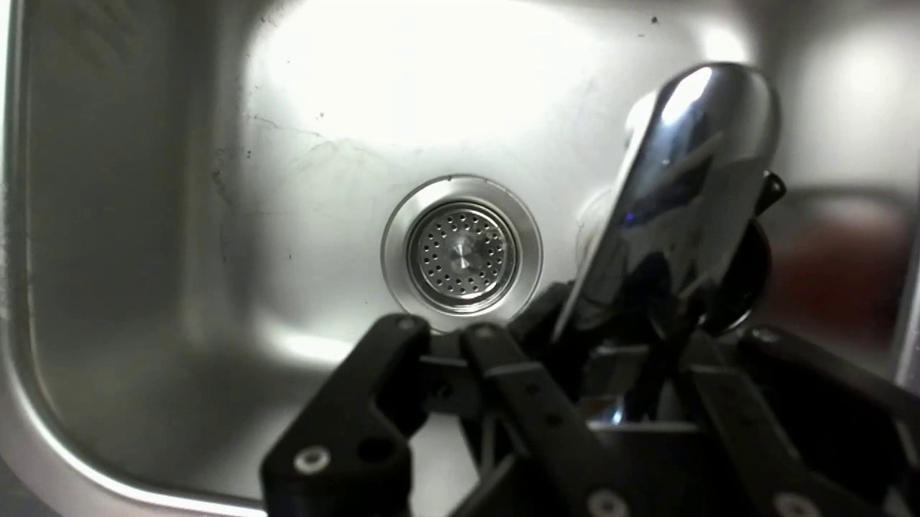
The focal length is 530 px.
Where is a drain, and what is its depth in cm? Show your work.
Position in the image: (461, 250)
Edges: (381, 264), (539, 238)
Apparent span = √((539 − 381)² + (264 − 238)²) = 160 px
Physical span ≈ 11.8 cm
Depth = focal length × physical span ÷ apparent span = 530 × 11.8 ÷ 160 = 39.1 cm
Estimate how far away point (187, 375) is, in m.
0.34
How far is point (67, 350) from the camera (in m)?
0.27
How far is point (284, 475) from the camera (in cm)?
8.1
